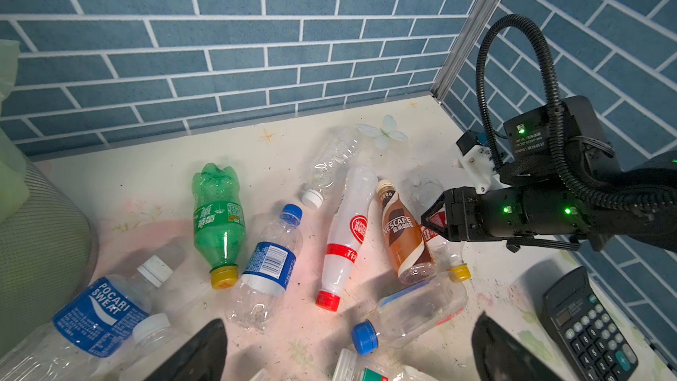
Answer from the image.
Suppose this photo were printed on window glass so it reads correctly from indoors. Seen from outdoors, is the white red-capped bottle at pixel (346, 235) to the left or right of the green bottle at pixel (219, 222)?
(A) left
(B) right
A
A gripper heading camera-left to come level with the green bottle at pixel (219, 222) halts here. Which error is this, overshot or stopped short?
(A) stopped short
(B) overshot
A
